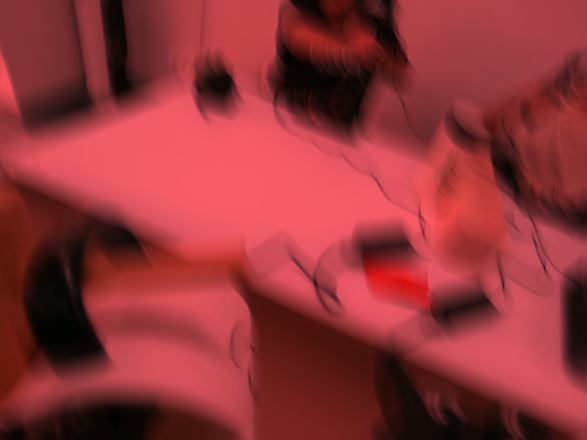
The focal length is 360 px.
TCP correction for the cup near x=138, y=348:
Left: 4.3 cm, up: 2.4 cm.
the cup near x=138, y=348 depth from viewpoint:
12.0 cm.
